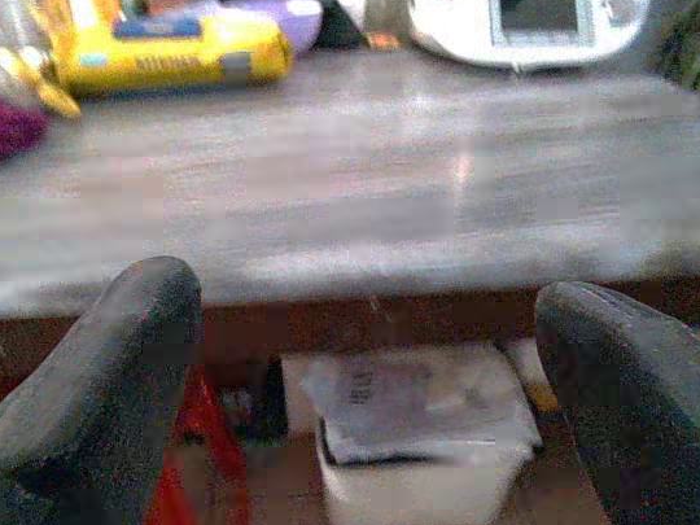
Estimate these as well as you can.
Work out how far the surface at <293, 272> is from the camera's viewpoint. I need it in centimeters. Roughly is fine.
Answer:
29 centimeters
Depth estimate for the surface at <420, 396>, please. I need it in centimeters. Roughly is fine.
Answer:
80 centimeters
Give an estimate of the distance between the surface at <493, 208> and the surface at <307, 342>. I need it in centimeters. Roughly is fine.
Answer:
15 centimeters
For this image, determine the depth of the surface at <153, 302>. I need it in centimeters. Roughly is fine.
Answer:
8 centimeters
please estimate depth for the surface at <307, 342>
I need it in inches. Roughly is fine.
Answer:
12 inches
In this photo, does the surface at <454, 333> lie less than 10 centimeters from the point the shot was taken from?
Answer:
no
